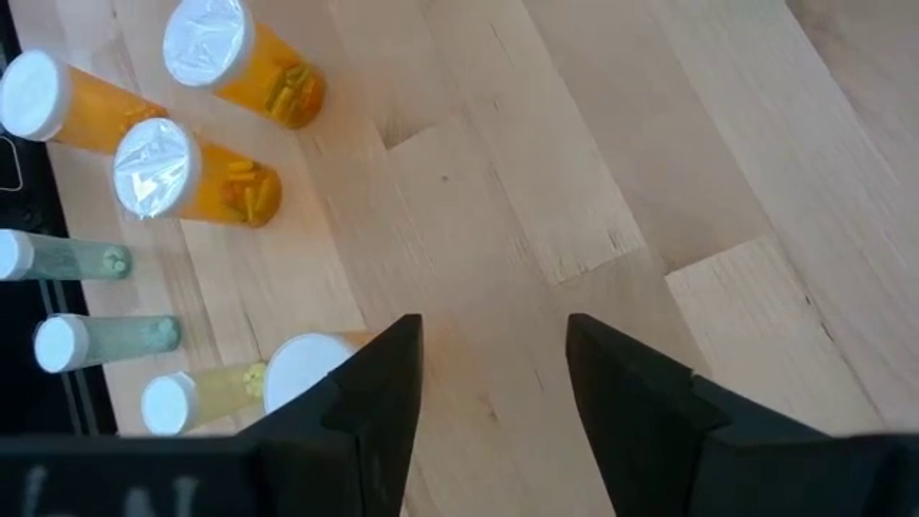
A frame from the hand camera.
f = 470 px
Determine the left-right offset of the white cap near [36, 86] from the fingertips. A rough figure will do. 22 centimeters left.
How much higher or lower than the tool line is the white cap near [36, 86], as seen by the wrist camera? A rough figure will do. 6 centimeters up.
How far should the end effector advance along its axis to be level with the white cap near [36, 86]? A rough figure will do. Roughly 15 centimeters.
